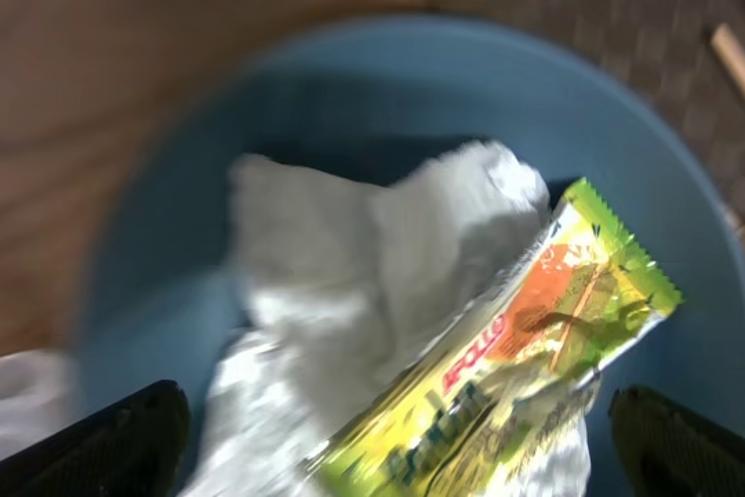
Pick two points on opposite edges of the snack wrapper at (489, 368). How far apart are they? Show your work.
Actual size ≈ 4.9 cm
Endpoints: (449, 330), (558, 435)
Size in the image = sqrt((558 - 449)^2 + (435 - 330)^2) = 151 px
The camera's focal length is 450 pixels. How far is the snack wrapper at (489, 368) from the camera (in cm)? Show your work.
Distance from the camera = focal length * actual size / size in the image = 450 * 4.9 / 151 = 14.6 cm
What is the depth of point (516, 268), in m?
0.153
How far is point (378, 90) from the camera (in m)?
0.149
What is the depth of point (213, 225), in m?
0.160
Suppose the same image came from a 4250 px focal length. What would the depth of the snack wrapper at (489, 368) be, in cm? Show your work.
Distance from the camera = focal length * actual size / size in the image = 4250 * 4.9 / 151 = 137.9 cm
